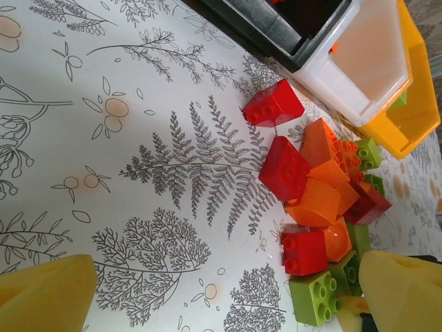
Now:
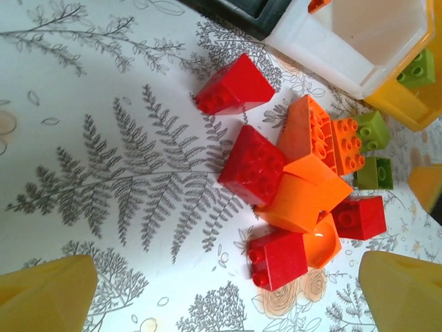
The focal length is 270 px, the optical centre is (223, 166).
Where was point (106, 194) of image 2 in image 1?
[183, 174]
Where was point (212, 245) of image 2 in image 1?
[255, 230]
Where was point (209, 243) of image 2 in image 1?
[253, 227]
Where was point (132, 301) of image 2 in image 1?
[200, 267]
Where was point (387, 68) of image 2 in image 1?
[379, 102]
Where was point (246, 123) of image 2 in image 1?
[276, 135]
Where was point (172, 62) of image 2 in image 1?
[227, 81]
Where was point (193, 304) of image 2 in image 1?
[242, 278]
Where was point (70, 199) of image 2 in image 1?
[160, 174]
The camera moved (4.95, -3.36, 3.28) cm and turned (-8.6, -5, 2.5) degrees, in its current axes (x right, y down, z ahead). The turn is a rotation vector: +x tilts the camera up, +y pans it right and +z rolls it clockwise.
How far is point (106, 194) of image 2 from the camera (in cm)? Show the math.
Match in image 1: (183, 174)
Lens distortion: small
Corrected for the turn = (183, 174) rotated by (8.6, 5, -2.5) degrees = (206, 135)
Disparity in x = 206 − 106 = 100 px
Pixels from centre = 206 − 223 = -17 px
Depth = (focal length × move right − pixels from centre × move ahead) ÷ disparity = (270 × 4.95 − (-17) × 3.28) ÷ 100 = (1336.5 − (-55.76)) ÷ 100 = 1392.26 ÷ 100 = 13.9 cm
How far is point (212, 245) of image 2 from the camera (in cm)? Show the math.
Match in image 1: (255, 230)
Lens distortion: small
Corrected for the turn = (255, 230) rotated by (8.6, 5, -2.5) degrees = (280, 187)
Disparity in x = 280 − 212 = 68 px
Pixels from centre = 280 − 223 = 57 px
Depth = (focal length × move right − pixels from centre × move ahead) ÷ disparity = (270 × 4.95 − 57 × 3.28) ÷ 68 = (1336.5 − 186.96) ÷ 68 = 1149.54 ÷ 68 = 16.9 cm
